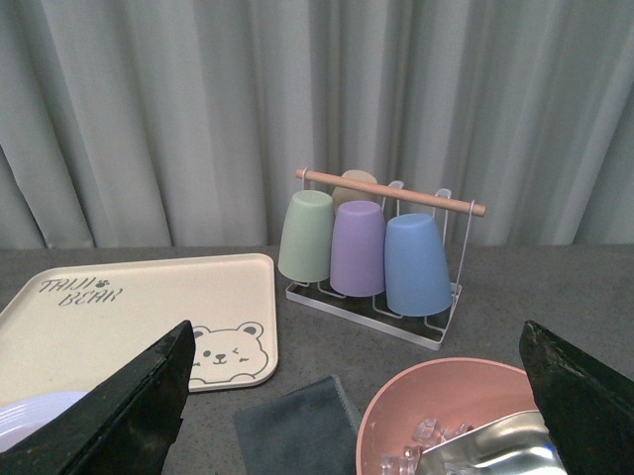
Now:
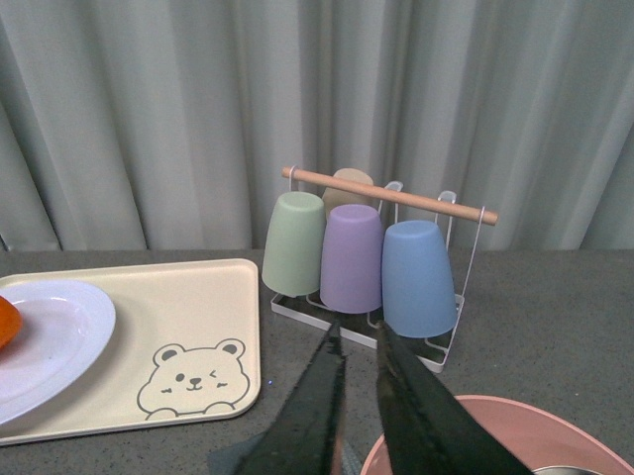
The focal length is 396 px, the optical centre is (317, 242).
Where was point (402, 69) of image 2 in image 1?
[403, 80]
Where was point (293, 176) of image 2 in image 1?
[306, 177]
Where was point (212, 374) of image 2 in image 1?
[235, 351]
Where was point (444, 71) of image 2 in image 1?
[441, 81]
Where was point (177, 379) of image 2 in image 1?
[205, 355]
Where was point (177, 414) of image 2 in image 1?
[206, 383]
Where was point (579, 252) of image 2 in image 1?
[571, 247]
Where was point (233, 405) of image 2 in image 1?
[254, 376]
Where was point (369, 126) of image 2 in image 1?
[374, 131]
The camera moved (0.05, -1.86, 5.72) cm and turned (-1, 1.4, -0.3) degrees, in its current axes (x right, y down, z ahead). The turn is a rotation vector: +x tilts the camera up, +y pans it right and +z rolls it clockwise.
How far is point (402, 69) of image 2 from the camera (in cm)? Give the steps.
In image 1: (403, 80)
Lens distortion: small
Without the rotation = (403, 80) rotated by (1, -1.4, 0.3) degrees = (394, 73)
Shift in x = 394 - 402 = -8 px, too small to triangulate
Depth ≈ 55.6 cm
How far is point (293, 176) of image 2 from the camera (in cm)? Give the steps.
In image 1: (306, 177)
Lens distortion: small
Without the rotation = (306, 177) rotated by (1, -1.4, 0.3) degrees = (297, 170)
Shift in y = 170 - 176 = -6 px, too small to triangulate
Depth ≈ 49.3 cm
